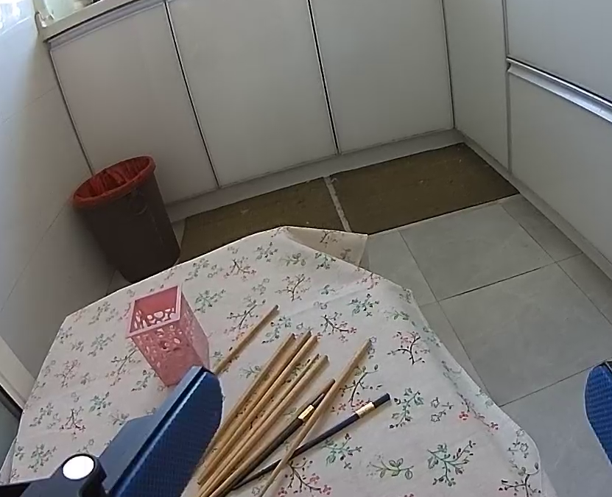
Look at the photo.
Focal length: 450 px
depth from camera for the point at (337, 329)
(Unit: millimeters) Around 586 mm.
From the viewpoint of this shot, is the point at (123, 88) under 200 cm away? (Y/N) Y
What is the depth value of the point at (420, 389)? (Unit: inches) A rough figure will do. Approximately 19 in.
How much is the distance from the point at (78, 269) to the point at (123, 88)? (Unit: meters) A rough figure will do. My estimate is 0.54 m.
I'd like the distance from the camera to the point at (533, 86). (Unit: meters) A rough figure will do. I'd say 0.87 m.
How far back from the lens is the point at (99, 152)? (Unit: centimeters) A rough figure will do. About 135 cm.
